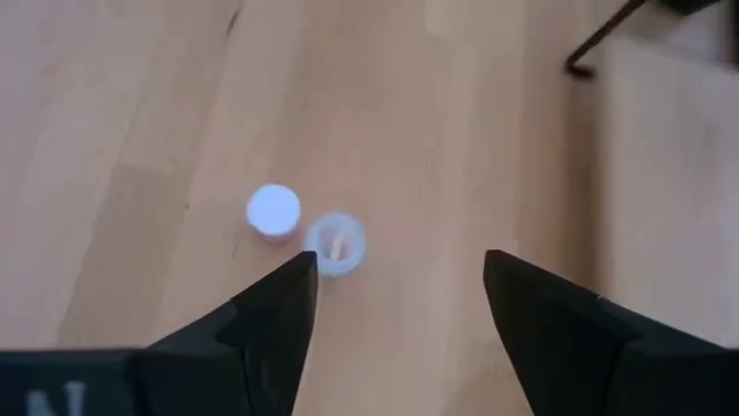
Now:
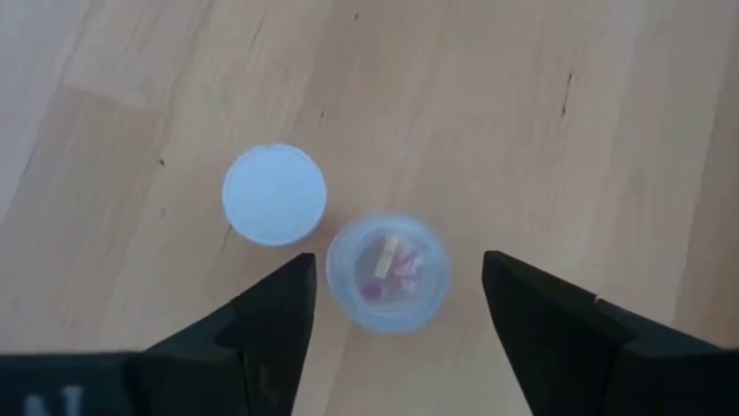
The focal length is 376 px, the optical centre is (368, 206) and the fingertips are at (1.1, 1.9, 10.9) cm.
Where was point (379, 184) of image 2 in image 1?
[330, 206]
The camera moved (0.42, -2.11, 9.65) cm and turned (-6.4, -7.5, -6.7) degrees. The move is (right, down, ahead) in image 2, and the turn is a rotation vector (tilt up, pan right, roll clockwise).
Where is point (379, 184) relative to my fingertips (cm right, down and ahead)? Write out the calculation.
Same point in image 1: (330, 206)
Lens distortion: small
Corrected for the turn = (330, 206) rotated by (6.4, 7.5, 6.7) degrees = (382, 162)
Disparity in y = 162 - 184 = -22 px
Pixels from centre = 162 - 206 = -44 px
Depth = (focal length × move down - pixels from centre × move ahead) / disparity = (376 × (-2.11) - (-44) × 9.65) / (-22) = (-793.36 - (-424.6)) / (-22) = -368.76 / (-22) = 16.8 cm
Right of the camera = (x - centre x) × depth / focal length = (379 - 368) × 16.8 / 376 = 0.5 cm
Down from the camera = (y - centre y) × depth / focal length = (184 - 206) × 16.8 / 376 = -1.0 cm
Offset = (right, down, depth) - fingertips = (0.5, -1.0, 16.8) - (1.1, 1.9, 10.9) = (-0.6, -2.9, 5.9) cm
Between the fingers? no
